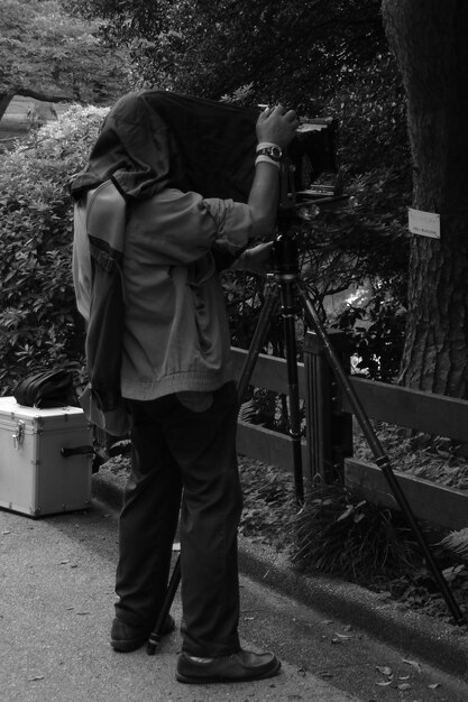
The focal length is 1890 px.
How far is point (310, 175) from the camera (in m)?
7.285
